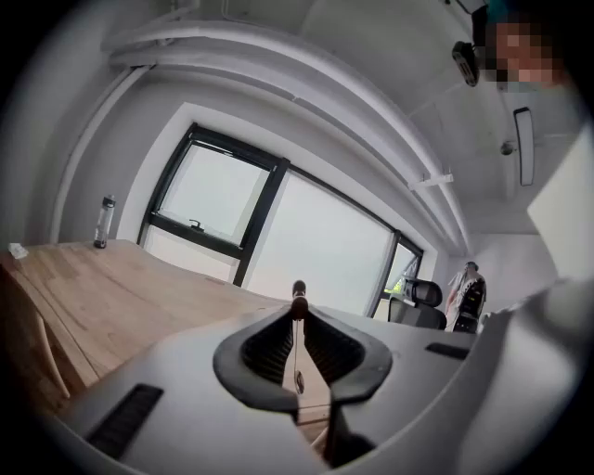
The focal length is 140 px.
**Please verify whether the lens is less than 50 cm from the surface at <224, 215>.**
No.

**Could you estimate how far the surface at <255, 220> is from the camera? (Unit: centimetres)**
108.8 cm.

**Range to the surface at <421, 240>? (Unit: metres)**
1.601 m.

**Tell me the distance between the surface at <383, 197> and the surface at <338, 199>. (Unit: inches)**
18.1 in.

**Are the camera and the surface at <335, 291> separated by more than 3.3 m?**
No.

